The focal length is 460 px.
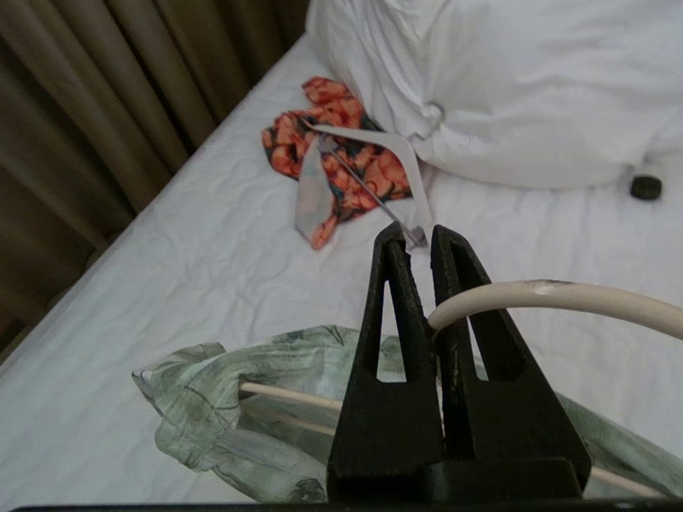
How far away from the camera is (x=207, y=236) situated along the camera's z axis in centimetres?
100.2

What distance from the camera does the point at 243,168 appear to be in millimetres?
1092

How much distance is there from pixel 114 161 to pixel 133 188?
0.120 metres

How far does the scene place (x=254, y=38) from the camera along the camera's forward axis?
6.189 ft

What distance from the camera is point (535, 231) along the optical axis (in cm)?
84.9

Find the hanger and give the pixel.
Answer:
[628,313]

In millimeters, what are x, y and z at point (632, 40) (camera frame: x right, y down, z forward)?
(491, -364, 721)

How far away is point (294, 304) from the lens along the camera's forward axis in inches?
34.04

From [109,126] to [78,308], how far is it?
0.808 metres

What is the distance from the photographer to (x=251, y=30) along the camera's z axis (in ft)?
6.112

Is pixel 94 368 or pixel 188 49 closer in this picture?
pixel 94 368

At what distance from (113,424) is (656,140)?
1078mm

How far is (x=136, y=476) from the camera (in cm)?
75.2

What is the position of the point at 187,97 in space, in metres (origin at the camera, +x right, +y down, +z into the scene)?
(-0.556, -0.577, 1.729)

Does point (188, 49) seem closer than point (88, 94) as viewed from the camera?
No

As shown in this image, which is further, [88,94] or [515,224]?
[88,94]

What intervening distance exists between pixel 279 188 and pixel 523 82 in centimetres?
54.7

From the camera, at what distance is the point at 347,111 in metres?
1.062
